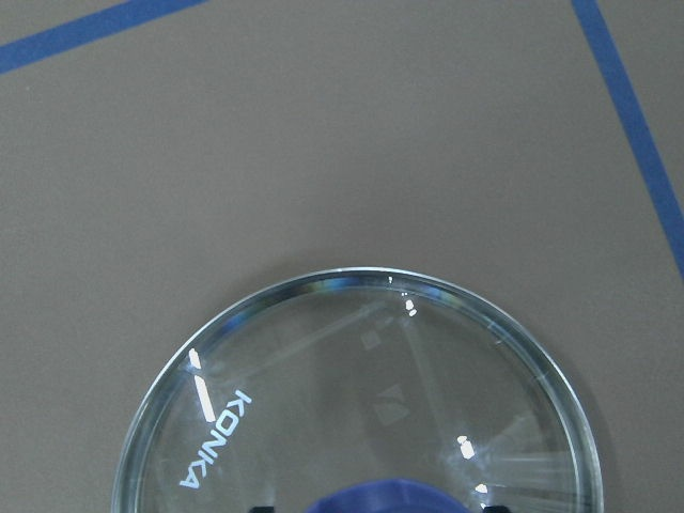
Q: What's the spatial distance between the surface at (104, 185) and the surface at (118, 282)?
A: ~3.7 cm
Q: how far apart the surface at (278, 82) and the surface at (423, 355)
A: ~11.9 cm
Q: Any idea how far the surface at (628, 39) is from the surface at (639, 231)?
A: ~7.8 cm
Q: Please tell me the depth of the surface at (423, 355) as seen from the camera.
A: ~19.2 cm
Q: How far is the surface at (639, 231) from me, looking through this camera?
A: ~19.9 cm
